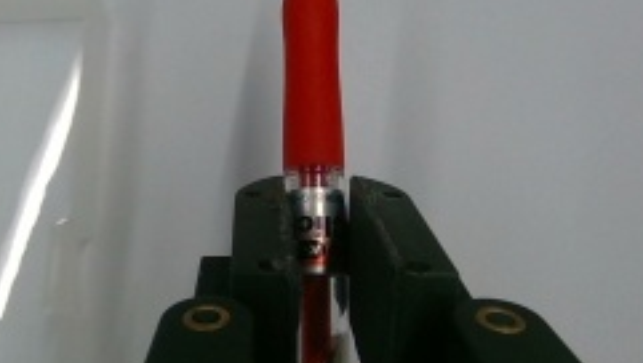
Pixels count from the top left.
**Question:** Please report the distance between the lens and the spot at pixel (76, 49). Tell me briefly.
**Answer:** Roughly 0.173m from the viewpoint.

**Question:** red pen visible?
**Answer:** Yes.

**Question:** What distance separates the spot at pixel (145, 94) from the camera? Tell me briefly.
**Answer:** Depth: 0.169m.

